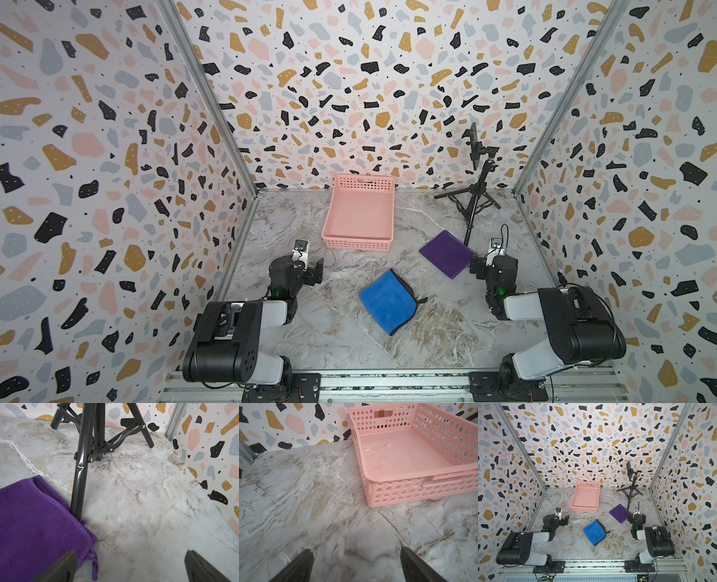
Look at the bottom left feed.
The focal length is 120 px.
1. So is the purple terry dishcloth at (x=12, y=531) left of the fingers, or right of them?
left
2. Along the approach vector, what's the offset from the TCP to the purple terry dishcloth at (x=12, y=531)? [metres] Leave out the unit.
0.040
